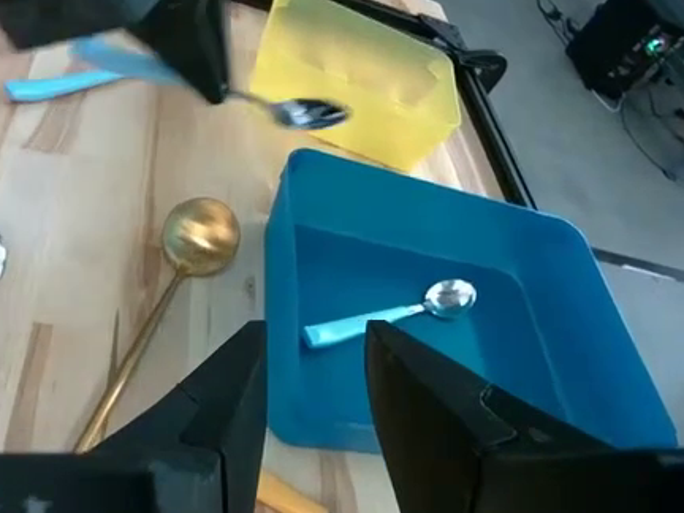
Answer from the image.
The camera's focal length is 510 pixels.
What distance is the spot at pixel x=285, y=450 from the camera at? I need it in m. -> approximately 0.290 metres
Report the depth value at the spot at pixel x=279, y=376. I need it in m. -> approximately 0.282 metres
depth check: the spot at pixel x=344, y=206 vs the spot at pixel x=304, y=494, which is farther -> the spot at pixel x=344, y=206
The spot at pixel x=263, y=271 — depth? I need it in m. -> approximately 0.356 metres
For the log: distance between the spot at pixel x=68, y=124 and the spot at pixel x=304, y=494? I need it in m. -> approximately 0.297 metres
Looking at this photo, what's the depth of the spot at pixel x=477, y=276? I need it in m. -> approximately 0.452 metres
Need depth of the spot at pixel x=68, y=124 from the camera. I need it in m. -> approximately 0.353 metres
